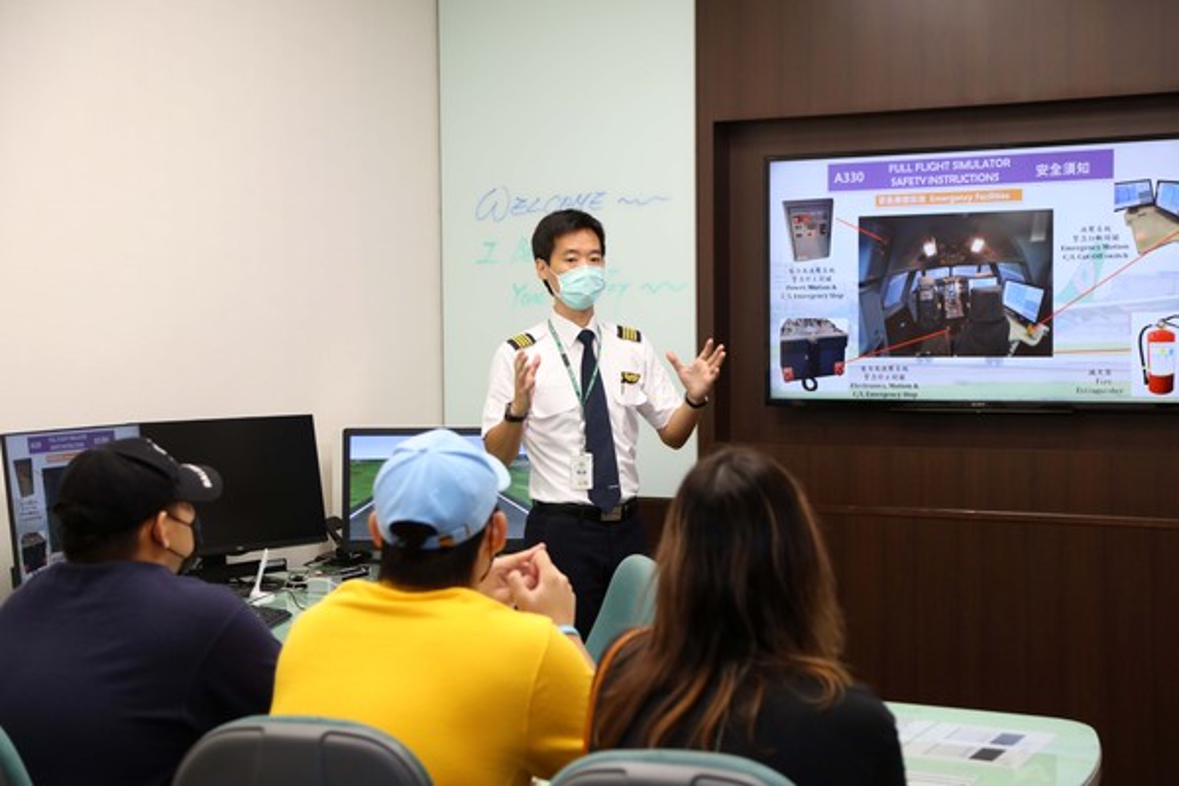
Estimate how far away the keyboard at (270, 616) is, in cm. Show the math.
Opposite edges: (250, 607), (292, 615)
Physical size ~ 11.1 cm
Apparent size = sqrt((292 - 250)**2 + (615 - 607)**2) = 43 px
Focal length ~ 1340 px
Depth = focal length * physical size / apparent size = 1340 * 11.1 / 43 = 345.9 cm
